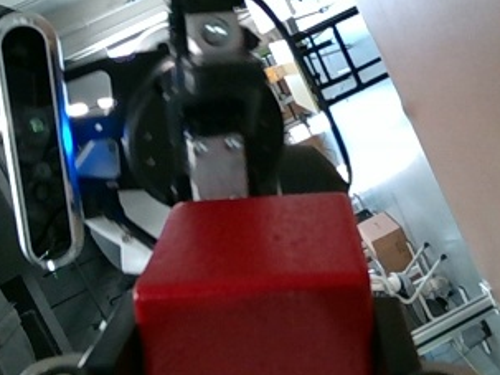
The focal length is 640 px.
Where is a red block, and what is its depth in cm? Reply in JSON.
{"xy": [253, 299], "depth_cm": 13.6}
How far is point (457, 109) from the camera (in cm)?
117.9
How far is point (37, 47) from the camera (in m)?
0.286
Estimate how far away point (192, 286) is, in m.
0.137
